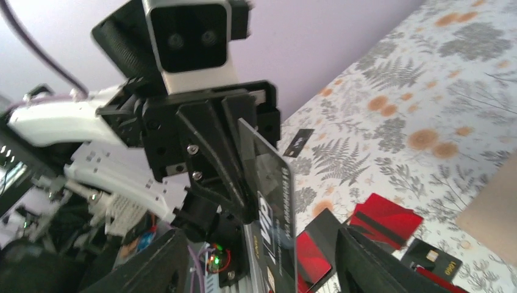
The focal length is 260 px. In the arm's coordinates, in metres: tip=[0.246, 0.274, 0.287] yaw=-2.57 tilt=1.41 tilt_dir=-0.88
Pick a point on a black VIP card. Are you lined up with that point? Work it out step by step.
Black VIP card: at (268, 173)
Spot straight below the gripper: (276, 250)
Offset right in the image ~ 0.014 m (measured parallel to the ground, though from here the point appears left of the landing spot)
Offset up in the image ~ 0.014 m
Image right, in the arm's axes = (cos(yaw), sin(yaw)) = (cos(-2.57), sin(-2.57)) = (-0.841, -0.541)
Image up, in the arm's axes = (-sin(yaw), cos(yaw)) = (0.541, -0.841)
Move = offset right * image right + offset up * image up = 0.014 * (-0.841, -0.541) + 0.014 * (0.541, -0.841) = (-0.004, -0.019) m
Goal = tip + move = (0.246, 0.274) + (-0.004, -0.019) = (0.242, 0.255) m
Length of the move = sqrt((-0.004)**2 + (-0.019)**2) = 0.019 m
Lined up (within 0.02 m)? 0.019 < 0.02, so yes
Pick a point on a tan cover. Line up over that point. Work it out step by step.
Tan cover: at (487, 220)
Spot straight below the gripper: (276, 250)
Offset right in the image ~ 0.095 m
Offset up in the image ~ 0.123 m
Image right, in the arm's axes = (cos(yaw), sin(yaw)) = (cos(-2.57), sin(-2.57)) = (-0.841, -0.541)
Image up, in the arm's axes = (-sin(yaw), cos(yaw)) = (0.541, -0.841)
Move = offset right * image right + offset up * image up = 0.095 * (-0.841, -0.541) + 0.123 * (0.541, -0.841) = (-0.013, -0.155) m
Goal = tip + move = (0.246, 0.274) + (-0.013, -0.155) = (0.233, 0.119) m
Length of the move = sqrt((-0.013)**2 + (-0.155)**2) = 0.156 m
Lined up before moving (within 0.02 m)? 0.156 >= 0.02, so no
